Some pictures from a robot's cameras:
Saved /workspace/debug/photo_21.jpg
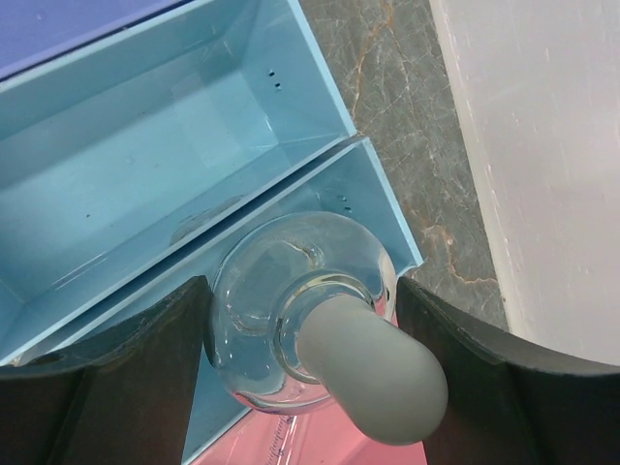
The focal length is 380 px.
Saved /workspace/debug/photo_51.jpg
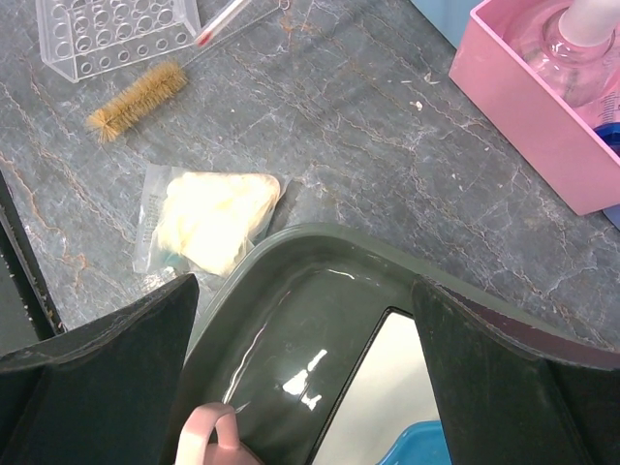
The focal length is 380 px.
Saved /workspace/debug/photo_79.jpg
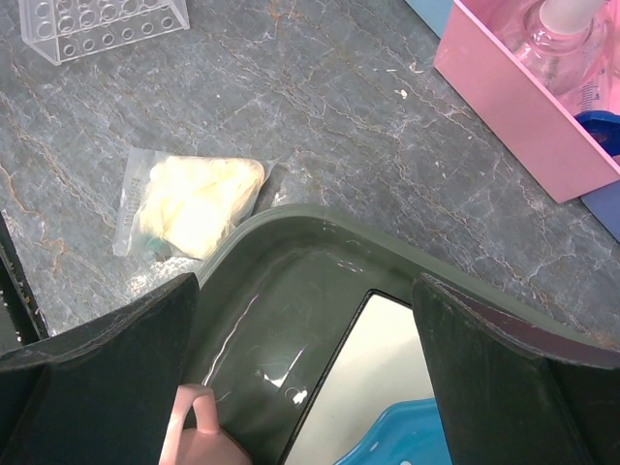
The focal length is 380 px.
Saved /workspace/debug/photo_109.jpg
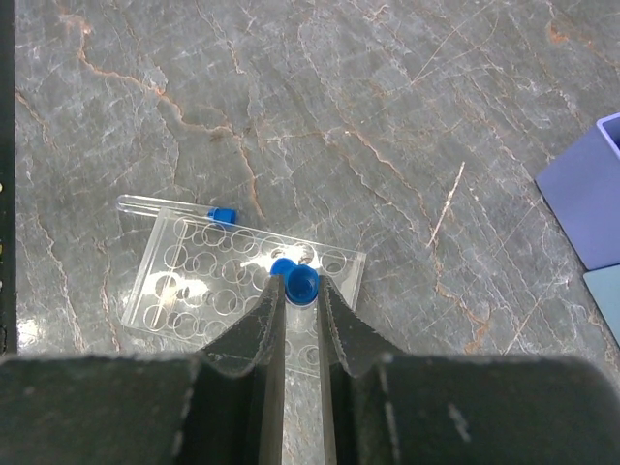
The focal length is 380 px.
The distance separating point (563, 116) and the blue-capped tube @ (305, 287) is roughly 25.9 cm.
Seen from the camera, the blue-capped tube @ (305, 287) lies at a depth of 13.2 cm.
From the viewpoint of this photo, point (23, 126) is 30.2 cm away.
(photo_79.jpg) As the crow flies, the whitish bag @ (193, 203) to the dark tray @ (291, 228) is 8.4 cm.
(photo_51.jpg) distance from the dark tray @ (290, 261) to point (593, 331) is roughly 21.8 cm
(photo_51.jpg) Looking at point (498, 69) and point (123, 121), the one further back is point (123, 121).
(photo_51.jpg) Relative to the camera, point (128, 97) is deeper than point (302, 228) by 8.1 cm.
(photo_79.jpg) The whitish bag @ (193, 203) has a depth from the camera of 28.7 cm.
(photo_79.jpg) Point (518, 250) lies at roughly 27.8 cm from the camera.
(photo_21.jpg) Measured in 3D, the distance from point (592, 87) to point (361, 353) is 24.9 cm.
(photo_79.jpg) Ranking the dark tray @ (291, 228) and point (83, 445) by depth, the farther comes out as the dark tray @ (291, 228).
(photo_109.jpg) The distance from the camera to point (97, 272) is 26.7 cm.
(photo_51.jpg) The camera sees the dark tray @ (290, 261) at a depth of 27.3 cm.
